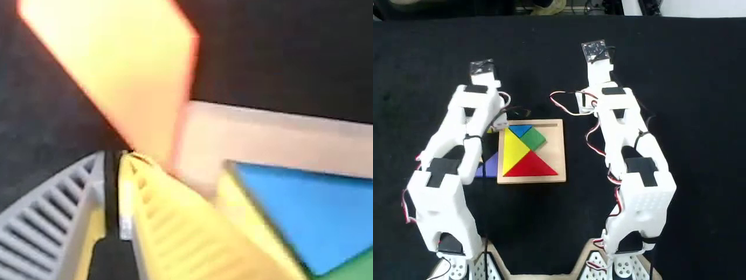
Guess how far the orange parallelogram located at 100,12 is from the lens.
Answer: Roughly 101 millimeters.
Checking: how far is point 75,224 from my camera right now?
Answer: Roughly 100 millimeters.
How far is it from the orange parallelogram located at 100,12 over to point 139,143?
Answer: Roughly 29 millimeters.
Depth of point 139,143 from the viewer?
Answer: Roughly 113 millimeters.
